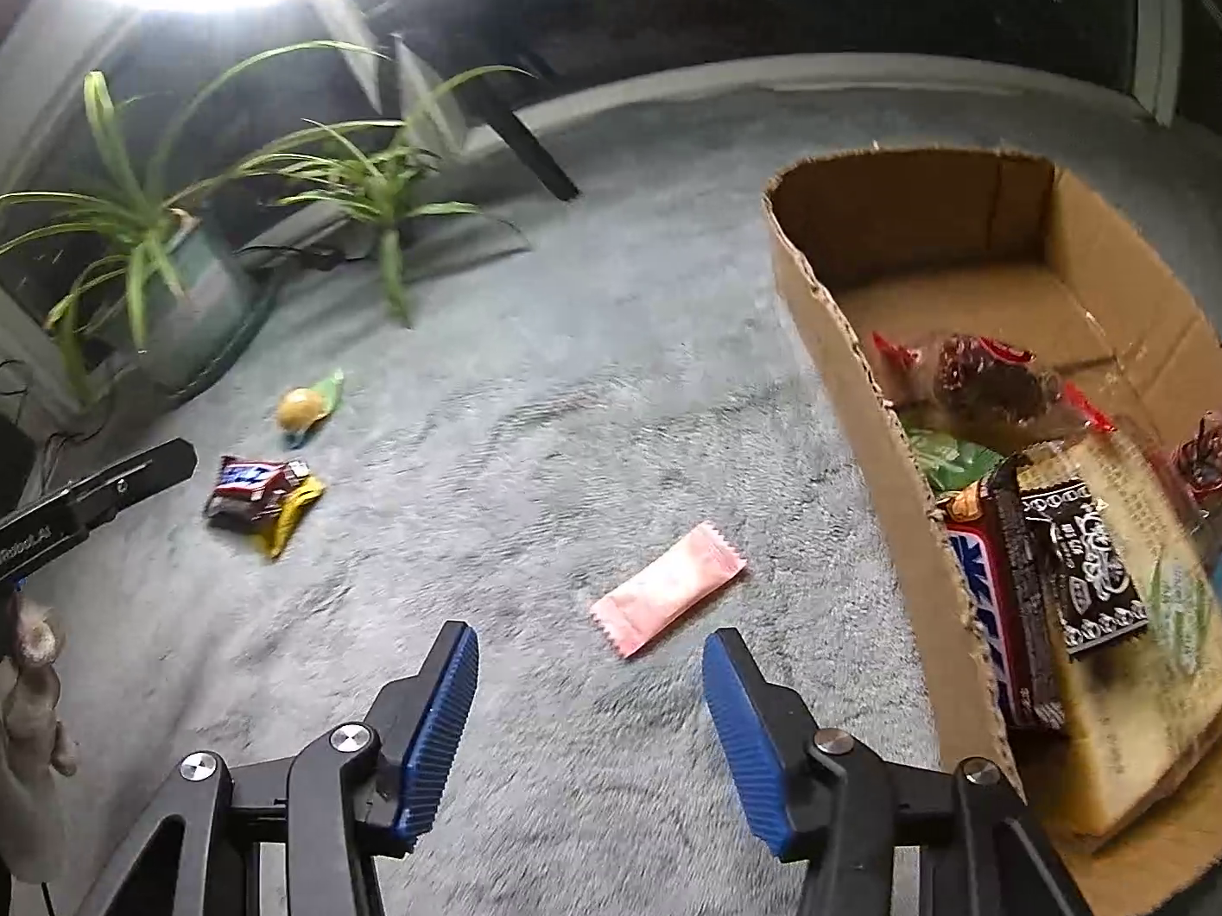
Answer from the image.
[request] Suppose the planner flips the frame vertically. Which side, left or right, holds the bar?
[reply] left
[request] In a swap of the bar and the pink packet near column 667, row 591, is the pink packet near column 667, row 591's trip across the image toward the left or right?
[reply] left
